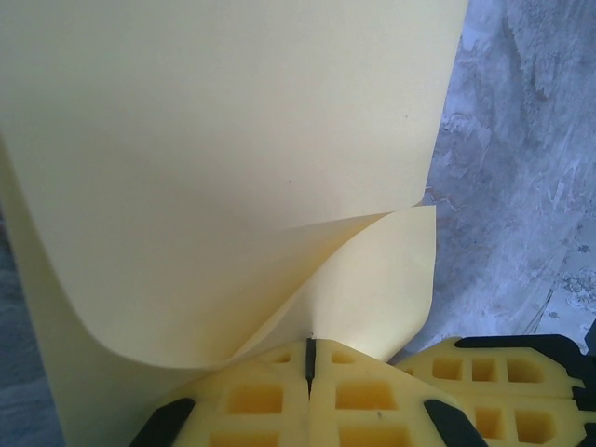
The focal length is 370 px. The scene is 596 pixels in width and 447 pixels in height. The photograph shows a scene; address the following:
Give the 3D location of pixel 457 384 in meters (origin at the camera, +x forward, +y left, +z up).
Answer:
(0.121, -0.052, -0.053)

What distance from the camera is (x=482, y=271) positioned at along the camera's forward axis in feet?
0.646

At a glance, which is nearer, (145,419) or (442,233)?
(145,419)

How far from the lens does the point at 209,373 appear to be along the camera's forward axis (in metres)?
0.072

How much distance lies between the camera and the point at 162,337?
0.061m

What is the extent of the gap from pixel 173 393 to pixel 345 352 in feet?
0.119

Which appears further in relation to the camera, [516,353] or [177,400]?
[516,353]

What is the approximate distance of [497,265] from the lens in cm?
21.8

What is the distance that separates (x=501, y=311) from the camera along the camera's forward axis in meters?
0.287

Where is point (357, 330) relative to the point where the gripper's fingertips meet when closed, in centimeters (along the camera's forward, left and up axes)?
(2.0, -1.6, 0.2)

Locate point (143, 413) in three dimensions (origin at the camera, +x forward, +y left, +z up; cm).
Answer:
(6.4, 2.8, -3.3)

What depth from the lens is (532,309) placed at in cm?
43.8

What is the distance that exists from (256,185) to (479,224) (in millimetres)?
132

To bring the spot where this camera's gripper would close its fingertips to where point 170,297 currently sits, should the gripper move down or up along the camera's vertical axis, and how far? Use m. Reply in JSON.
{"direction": "up", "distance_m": 0.023}

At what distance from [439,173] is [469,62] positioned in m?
0.032

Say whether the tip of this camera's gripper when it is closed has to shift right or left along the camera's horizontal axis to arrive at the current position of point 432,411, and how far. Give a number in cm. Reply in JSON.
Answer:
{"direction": "right", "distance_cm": 2.0}

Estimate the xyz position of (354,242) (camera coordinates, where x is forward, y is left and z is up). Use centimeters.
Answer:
(9.3, -1.3, -0.5)

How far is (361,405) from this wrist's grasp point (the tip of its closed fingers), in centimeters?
2.3

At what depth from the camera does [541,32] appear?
13.2 centimetres

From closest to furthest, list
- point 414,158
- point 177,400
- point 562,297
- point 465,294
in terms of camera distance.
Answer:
point 177,400, point 414,158, point 465,294, point 562,297

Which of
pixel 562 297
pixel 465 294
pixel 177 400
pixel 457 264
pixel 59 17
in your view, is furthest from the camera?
pixel 562 297

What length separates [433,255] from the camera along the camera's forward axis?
0.136 meters

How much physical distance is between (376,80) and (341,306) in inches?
2.29

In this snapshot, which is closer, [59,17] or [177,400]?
[59,17]

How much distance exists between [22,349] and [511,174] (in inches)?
7.32

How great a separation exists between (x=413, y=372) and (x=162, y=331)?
0.101 metres

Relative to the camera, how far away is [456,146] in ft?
0.378
